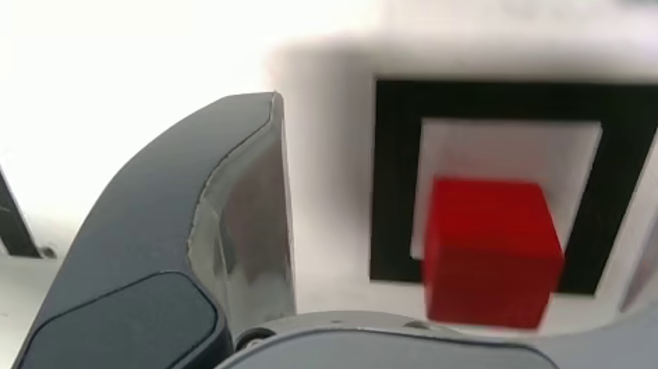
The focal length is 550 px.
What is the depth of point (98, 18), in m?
0.20
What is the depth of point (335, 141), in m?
0.21
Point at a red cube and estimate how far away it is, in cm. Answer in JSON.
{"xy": [492, 252], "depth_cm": 18.2}
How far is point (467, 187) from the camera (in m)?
0.21
